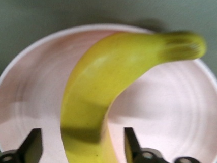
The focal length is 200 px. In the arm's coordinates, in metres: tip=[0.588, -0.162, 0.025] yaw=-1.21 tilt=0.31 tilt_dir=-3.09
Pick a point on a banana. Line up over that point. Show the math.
Banana: pixel (104, 89)
Where the gripper would land: (82, 136)
Gap right in the image ~ 0.019 m
Gap up in the image ~ 0.055 m
Image right, in the arm's axes = (cos(yaw), sin(yaw)) = (cos(-1.21), sin(-1.21)) = (0.353, -0.936)
Image up, in the arm's axes = (-sin(yaw), cos(yaw)) = (0.936, 0.353)
Move = gap right * image right + gap up * image up = 0.019 * (0.353, -0.936) + 0.055 * (0.936, 0.353) = (0.058, 0.002) m
New position = tip + move = (0.588, -0.162) + (0.058, 0.002) = (0.646, -0.160) m
Distance to move = sqrt(0.058**2 + 0.002**2) = 0.058 m
Lined up already (within 0.02 m)? 0.058 >= 0.02, so no
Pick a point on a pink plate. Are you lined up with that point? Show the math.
Pink plate: pixel (176, 109)
Where the gripper would land: (82, 136)
Gap right in the image ~ 0.076 m
Gap up in the image ~ 0.020 m
Image right, in the arm's axes = (cos(yaw), sin(yaw)) = (cos(-1.21), sin(-1.21)) = (0.353, -0.936)
Image up, in the arm's axes = (-sin(yaw), cos(yaw)) = (0.936, 0.353)
Move = gap right * image right + gap up * image up = 0.076 * (0.353, -0.936) + 0.020 * (0.936, 0.353) = (0.046, -0.064) m
New position = tip + move = (0.588, -0.162) + (0.046, -0.064) = (0.634, -0.226) m
Distance to move = sqrt(0.046**2 + (-0.064)**2) = 0.079 m
Lined up (within 0.02 m)? 0.079 >= 0.02, so no
